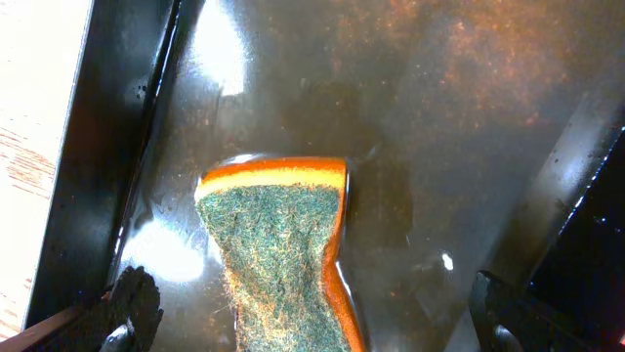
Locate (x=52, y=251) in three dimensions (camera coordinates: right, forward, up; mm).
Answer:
(-87, 105, -25)

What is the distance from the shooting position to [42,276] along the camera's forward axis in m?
0.105

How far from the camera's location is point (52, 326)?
0.206 ft

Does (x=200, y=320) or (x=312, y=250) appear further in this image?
(x=200, y=320)

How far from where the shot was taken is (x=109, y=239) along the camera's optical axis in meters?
0.132

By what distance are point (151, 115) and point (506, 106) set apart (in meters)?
0.139

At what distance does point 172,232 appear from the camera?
0.446ft

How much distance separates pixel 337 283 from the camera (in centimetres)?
13.1

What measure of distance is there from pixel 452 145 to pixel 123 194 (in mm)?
135

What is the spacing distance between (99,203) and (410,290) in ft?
0.430

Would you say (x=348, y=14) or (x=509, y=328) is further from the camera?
(x=348, y=14)

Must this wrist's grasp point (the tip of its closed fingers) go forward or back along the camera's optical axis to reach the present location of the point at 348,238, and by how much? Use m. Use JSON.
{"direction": "forward", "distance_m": 0.040}

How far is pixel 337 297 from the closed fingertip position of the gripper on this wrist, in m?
0.036

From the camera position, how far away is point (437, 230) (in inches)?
5.25

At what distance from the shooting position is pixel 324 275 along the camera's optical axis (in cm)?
11.9

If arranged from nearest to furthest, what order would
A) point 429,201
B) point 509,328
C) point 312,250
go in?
point 509,328
point 312,250
point 429,201

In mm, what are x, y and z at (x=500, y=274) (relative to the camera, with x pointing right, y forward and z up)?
(81, 136, -42)

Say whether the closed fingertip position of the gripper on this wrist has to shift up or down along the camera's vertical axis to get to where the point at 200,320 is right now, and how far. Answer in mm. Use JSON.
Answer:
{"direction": "down", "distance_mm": 32}

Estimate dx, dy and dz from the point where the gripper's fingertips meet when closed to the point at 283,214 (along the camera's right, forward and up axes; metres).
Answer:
(-0.009, 0.012, 0.021)

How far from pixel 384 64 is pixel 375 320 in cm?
11.0

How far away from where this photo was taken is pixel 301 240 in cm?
10.9

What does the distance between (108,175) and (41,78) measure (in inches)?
2.18

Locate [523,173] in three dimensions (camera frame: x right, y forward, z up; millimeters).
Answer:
(85, 127, 1)

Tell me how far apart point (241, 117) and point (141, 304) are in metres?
0.073

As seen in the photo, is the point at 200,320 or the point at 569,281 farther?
the point at 200,320

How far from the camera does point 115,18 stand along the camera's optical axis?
93mm

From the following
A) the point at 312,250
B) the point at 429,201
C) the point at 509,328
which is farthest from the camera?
the point at 429,201
